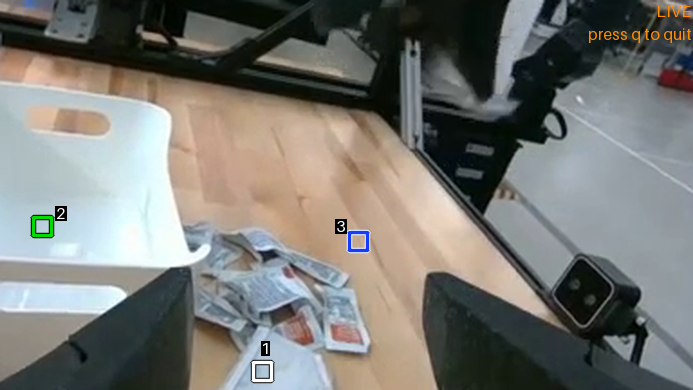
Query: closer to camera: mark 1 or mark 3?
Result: mark 1
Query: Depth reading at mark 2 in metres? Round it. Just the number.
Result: 0.37
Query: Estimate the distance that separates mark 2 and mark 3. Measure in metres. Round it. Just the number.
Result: 0.25
